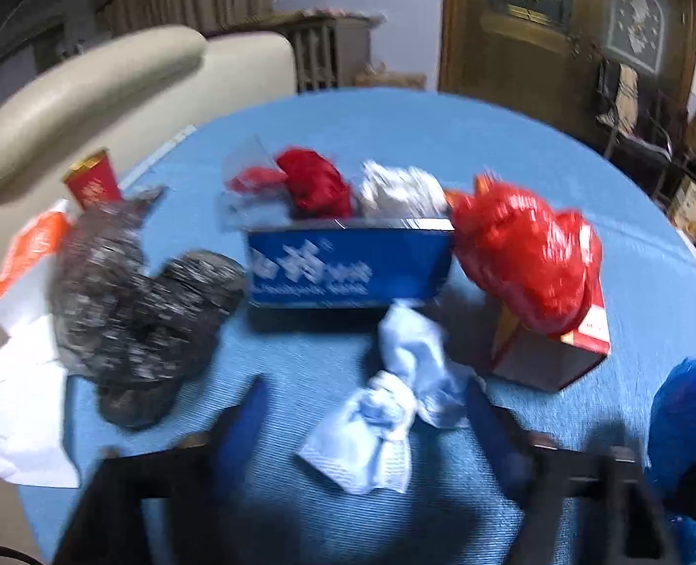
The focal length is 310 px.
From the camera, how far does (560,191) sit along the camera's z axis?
26.7 cm

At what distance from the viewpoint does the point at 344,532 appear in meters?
0.097

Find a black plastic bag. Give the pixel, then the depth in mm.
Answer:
[135,311], 127 mm

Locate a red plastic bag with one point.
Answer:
(527, 256)

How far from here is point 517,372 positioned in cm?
13.0

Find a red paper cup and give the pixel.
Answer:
(93,182)

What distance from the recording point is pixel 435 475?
11.2 cm

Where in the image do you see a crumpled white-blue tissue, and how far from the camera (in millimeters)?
(393, 405), 112 millimeters

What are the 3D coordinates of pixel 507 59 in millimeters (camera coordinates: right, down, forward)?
(1193, -1755, 1635)

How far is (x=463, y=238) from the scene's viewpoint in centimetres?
10.4

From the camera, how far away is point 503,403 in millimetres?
130

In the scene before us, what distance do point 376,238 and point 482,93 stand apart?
8.511 ft

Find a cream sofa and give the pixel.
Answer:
[91, 92]

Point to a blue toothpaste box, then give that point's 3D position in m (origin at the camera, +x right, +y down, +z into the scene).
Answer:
[343, 267], at (-0.002, -0.007, 0.134)

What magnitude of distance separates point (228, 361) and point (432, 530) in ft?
0.443

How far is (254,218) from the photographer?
0.807ft

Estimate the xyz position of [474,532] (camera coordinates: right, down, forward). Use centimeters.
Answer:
(5.4, 10.8, 9.0)

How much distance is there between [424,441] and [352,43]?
2.279 meters

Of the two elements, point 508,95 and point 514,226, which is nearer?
point 514,226

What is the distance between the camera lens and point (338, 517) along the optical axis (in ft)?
0.335

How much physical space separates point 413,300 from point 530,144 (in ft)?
1.269

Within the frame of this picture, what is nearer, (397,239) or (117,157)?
(397,239)

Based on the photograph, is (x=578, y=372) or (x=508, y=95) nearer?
(x=578, y=372)
